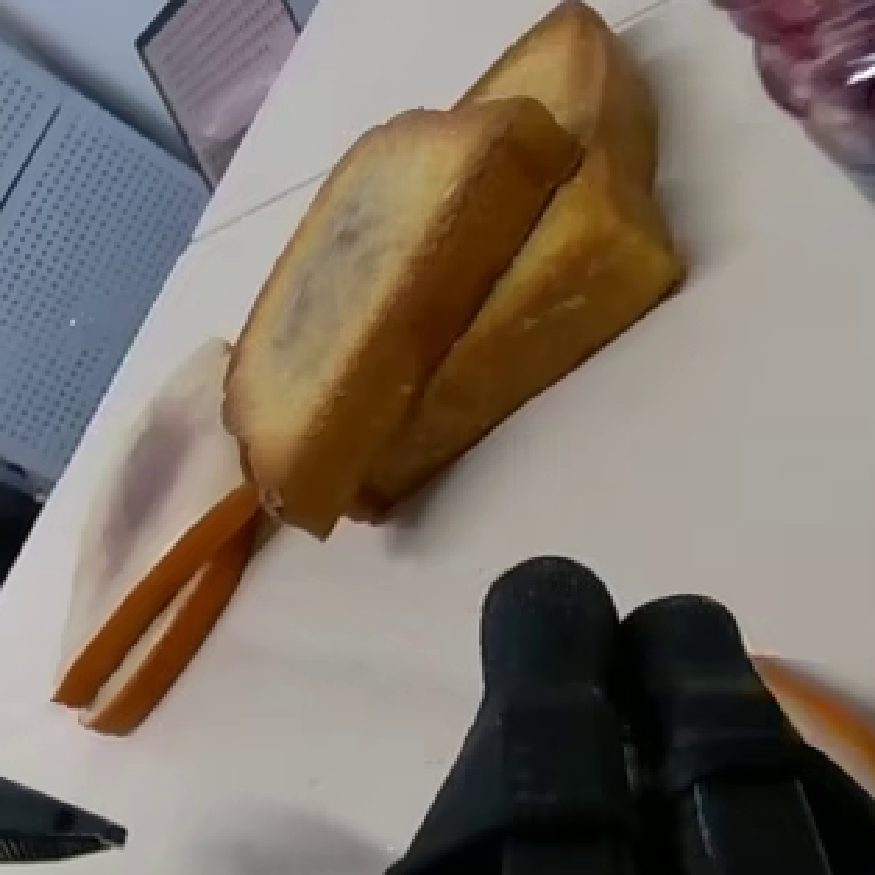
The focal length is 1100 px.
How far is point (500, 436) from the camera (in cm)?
26.6
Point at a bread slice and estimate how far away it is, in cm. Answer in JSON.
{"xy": [411, 232], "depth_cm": 26.3}
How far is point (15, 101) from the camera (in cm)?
137.3
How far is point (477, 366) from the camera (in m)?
0.257
